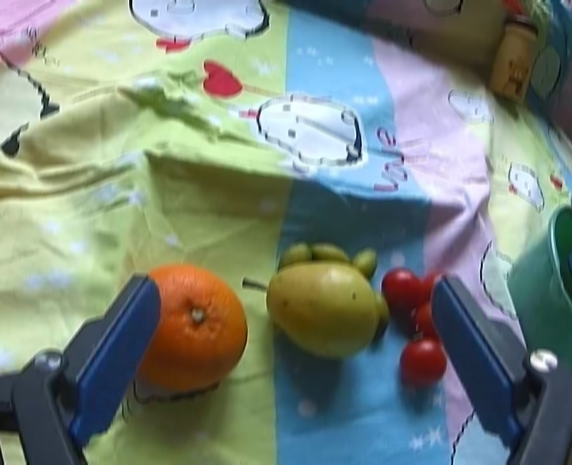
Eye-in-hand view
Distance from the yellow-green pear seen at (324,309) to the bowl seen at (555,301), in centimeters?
17.1
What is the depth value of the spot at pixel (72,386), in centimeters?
7.0
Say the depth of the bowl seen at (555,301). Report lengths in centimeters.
22.6
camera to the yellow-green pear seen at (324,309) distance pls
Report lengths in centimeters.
19.9
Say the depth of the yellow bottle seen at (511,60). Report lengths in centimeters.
49.9
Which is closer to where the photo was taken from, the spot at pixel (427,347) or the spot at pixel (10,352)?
spot at pixel (10,352)
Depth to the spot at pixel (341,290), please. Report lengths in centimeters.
20.3
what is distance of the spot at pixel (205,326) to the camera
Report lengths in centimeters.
17.3
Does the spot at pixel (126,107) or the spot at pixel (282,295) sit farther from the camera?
spot at pixel (126,107)
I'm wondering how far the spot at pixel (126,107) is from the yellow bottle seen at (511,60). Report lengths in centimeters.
56.3
